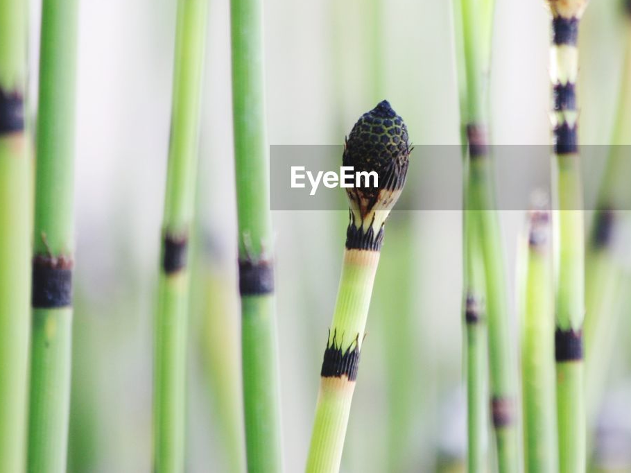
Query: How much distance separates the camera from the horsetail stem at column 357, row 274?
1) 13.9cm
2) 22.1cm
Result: 2) 22.1cm
